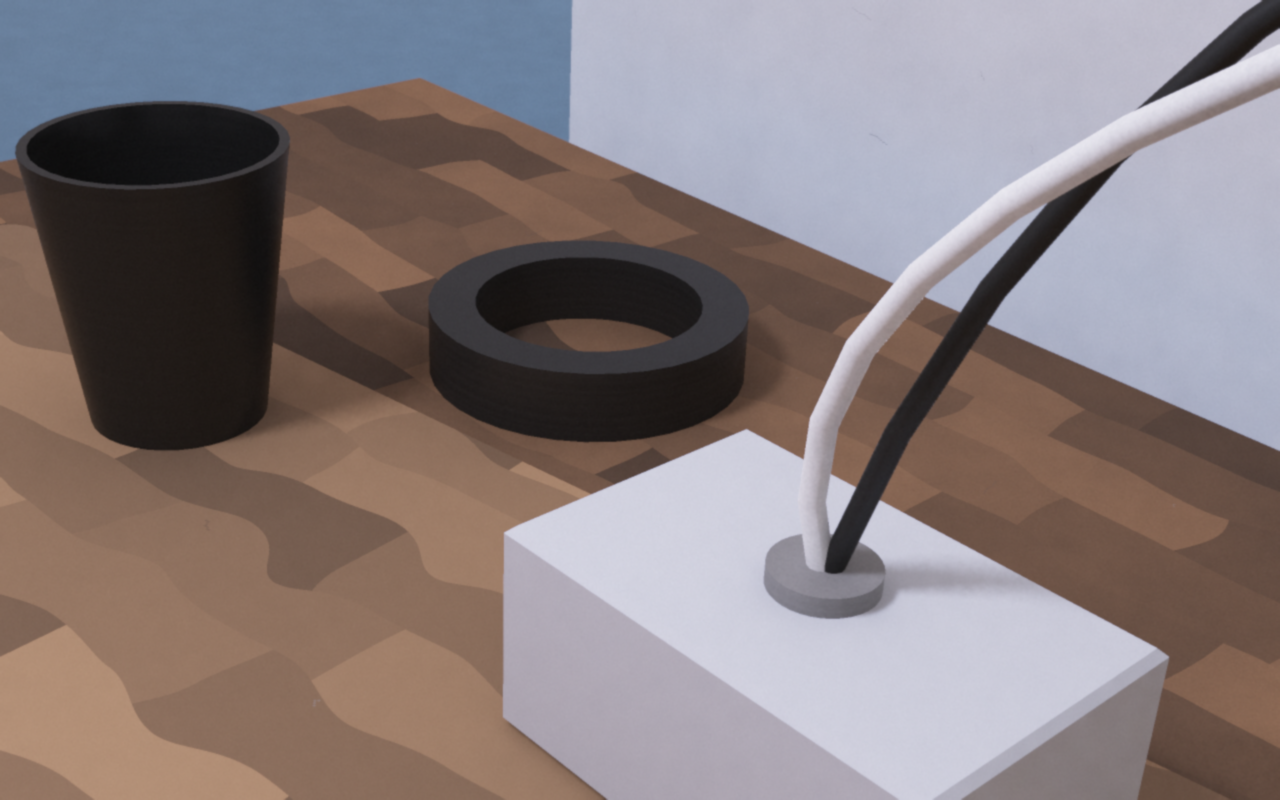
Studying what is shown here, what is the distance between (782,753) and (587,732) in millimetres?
64

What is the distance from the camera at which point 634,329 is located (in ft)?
1.999

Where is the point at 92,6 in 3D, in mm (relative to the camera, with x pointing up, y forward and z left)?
(728, 3163, 1014)

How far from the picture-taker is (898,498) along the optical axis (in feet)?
1.680

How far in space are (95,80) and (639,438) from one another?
246.3cm

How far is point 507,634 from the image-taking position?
394 millimetres

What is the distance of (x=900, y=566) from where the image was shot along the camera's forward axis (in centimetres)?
37.3

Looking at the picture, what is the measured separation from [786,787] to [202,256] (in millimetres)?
243

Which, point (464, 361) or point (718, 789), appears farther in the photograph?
point (464, 361)

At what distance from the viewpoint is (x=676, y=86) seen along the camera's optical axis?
2.891 ft

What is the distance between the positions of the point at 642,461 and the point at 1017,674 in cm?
20.3

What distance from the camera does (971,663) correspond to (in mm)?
343

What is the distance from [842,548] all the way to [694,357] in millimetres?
187

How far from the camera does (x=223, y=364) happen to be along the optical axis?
50.7 centimetres

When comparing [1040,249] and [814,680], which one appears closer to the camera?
[1040,249]

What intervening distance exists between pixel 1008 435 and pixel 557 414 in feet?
0.478

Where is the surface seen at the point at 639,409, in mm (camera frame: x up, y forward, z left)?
(-3, 533, 0)

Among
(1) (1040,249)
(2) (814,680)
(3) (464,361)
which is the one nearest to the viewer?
(1) (1040,249)

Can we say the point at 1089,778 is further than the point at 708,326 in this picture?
No

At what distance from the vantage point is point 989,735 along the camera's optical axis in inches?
12.70

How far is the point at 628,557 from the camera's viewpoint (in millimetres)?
372

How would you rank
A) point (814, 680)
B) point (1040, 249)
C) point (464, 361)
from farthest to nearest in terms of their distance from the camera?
point (464, 361) > point (814, 680) > point (1040, 249)

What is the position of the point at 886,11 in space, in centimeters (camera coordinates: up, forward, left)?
(17.3, 76.1, -11.0)
